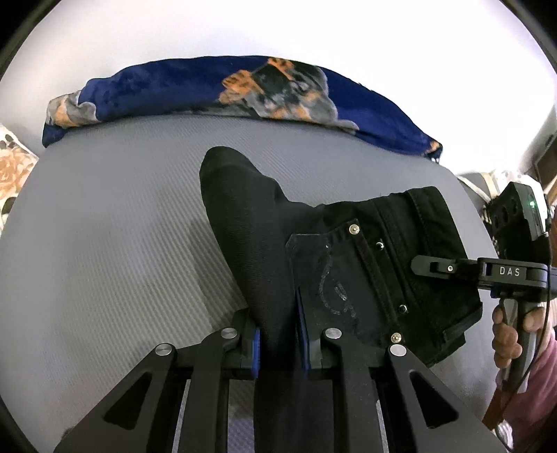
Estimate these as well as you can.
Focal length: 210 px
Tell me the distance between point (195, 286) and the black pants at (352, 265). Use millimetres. 147 millimetres
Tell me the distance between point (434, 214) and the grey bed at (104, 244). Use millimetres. 351 millimetres
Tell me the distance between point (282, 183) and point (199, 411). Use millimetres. 278 millimetres
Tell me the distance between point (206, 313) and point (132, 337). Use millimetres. 81 millimetres
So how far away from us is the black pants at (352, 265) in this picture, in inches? 7.0 inches
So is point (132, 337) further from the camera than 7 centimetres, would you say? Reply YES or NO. YES
